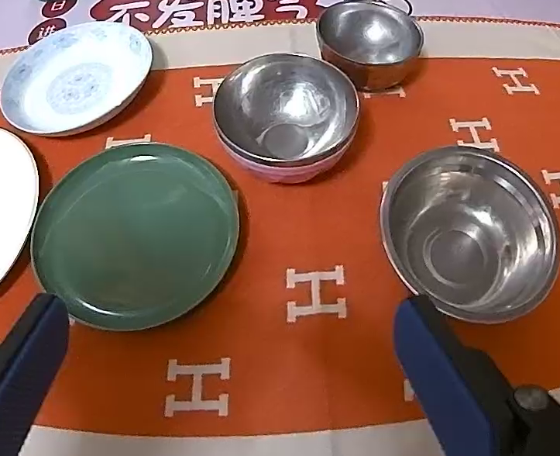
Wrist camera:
From the viewpoint of this photo, the steel bowl near (470, 233) is 15.1in away.
The range from the camera to the pink-sided bowl near (286, 117) is 16.1in.
The actual distance between the steel bowl near (470, 233) and the small bowl near (369, 39) is close to 8.9in.
From the viewpoint of this photo, the small bowl near (369, 39) is 18.3in away.
The depth of the spot at pixel (182, 357) is 13.3in.
The Euclidean distance from the pink-sided bowl near (286, 117) to the spot at pixel (311, 305) measures 6.5in.
The camera is separated from the spot at pixel (273, 163) by 13.8in.
From the viewpoint of this photo, the spot at pixel (352, 68) is 16.7in away.
